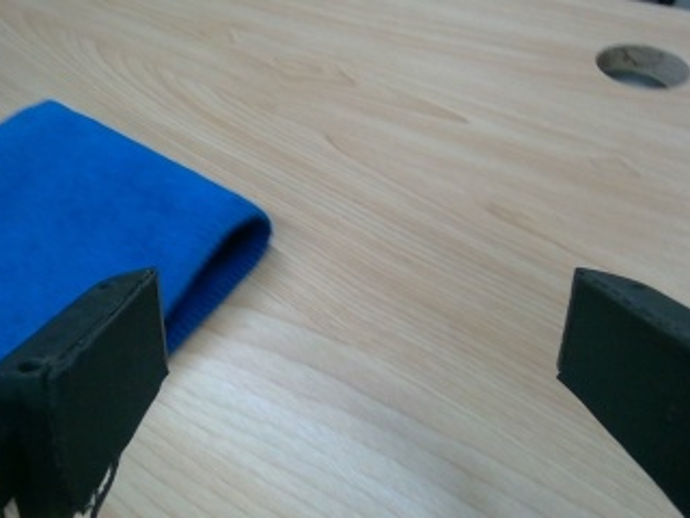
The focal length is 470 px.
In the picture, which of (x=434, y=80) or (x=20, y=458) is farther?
(x=434, y=80)

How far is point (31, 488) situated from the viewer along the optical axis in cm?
6.1

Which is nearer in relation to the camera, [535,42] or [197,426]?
[197,426]

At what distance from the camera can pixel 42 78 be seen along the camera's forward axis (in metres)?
0.294

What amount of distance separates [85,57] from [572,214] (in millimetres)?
317

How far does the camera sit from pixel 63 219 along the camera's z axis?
0.192 meters

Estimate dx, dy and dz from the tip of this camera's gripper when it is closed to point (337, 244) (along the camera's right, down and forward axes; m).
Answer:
(-0.007, -0.012, 0.089)

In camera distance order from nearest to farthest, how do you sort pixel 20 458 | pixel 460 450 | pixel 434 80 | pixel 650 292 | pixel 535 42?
pixel 20 458 < pixel 650 292 < pixel 460 450 < pixel 434 80 < pixel 535 42

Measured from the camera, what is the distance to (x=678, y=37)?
0.301 m

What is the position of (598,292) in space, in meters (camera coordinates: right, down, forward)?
(0.045, 0.006, 0.085)

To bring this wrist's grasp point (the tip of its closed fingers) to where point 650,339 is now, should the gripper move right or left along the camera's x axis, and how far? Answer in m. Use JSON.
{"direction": "right", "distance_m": 0.043}

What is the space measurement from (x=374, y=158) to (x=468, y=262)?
0.247 feet

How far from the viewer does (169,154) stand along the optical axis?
242 mm

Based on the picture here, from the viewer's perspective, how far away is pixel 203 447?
0.149 metres

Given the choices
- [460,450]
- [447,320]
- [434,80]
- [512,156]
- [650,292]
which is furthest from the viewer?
[434,80]

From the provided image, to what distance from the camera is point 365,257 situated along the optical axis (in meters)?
0.197

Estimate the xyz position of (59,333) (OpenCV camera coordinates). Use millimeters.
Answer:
(-43, 11, 68)

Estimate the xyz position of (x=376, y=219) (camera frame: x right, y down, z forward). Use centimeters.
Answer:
(1.4, -1.8, 21.0)

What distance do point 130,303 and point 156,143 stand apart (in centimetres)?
19.5

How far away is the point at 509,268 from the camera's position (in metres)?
0.192

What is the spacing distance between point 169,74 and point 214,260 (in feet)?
0.549

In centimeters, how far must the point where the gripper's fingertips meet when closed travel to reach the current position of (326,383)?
6.3

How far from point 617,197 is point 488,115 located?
7.8 centimetres

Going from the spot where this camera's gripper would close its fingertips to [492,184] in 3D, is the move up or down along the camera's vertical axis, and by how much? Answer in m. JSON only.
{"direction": "up", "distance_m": 0.041}

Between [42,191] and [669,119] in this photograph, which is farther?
[669,119]

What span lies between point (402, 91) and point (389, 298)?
0.143m

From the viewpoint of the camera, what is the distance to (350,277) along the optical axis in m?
0.191
